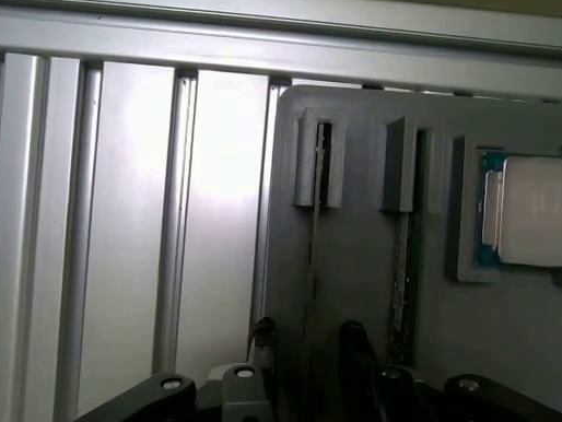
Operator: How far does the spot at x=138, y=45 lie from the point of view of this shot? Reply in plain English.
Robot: It's roughly 17.6 cm from the lens.
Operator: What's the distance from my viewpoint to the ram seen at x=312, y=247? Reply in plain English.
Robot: It's roughly 17.0 cm from the lens.
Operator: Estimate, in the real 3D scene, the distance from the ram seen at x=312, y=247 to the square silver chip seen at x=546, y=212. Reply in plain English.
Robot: Just about 9.1 cm.
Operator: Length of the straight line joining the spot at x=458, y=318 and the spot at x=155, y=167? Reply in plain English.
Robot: That's roughly 13.9 cm.
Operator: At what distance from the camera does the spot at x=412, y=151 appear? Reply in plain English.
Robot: Close to 15.5 cm.
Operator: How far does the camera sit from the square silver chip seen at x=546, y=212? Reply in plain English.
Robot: Its depth is about 16.6 cm.
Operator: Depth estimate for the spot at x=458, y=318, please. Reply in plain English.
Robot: 17.7 cm or so.
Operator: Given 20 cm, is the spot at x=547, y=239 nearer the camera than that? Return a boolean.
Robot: True
